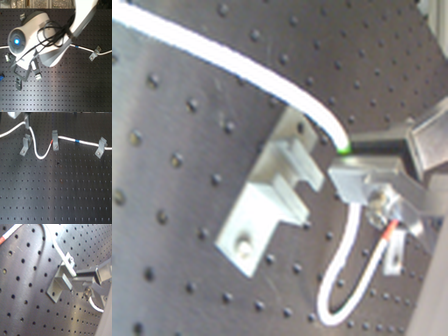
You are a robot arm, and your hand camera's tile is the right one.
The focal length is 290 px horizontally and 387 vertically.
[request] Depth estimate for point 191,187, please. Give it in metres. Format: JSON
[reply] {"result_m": 0.16}
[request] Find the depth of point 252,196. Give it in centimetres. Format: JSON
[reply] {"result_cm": 18}
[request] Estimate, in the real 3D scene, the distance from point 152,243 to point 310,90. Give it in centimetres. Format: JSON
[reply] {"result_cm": 14}
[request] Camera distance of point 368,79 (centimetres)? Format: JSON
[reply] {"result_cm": 26}
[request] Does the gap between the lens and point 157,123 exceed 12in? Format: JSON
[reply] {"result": false}
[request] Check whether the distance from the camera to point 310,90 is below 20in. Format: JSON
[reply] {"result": true}
